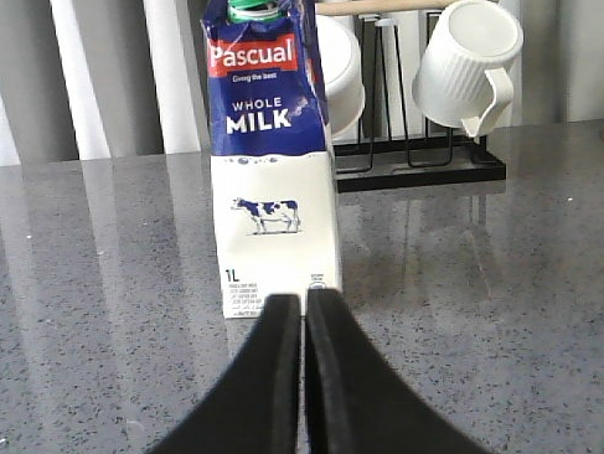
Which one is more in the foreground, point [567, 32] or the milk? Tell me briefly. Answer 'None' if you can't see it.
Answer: The closer one is the milk.
